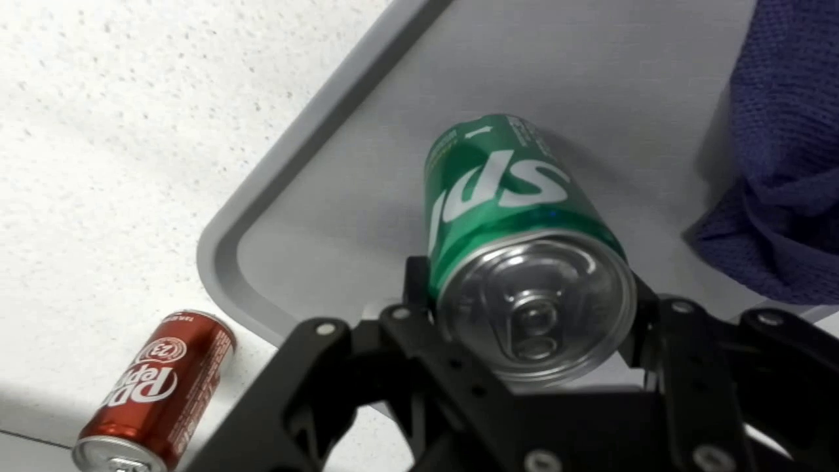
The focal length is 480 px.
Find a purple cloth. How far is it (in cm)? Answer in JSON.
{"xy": [767, 235], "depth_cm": 23.2}
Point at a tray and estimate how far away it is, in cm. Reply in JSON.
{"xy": [607, 67], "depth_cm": 23.4}
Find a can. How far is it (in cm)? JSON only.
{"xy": [138, 431], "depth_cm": 27.3}
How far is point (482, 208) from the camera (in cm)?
14.2
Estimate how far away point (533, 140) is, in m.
0.182
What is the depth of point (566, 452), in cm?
7.0
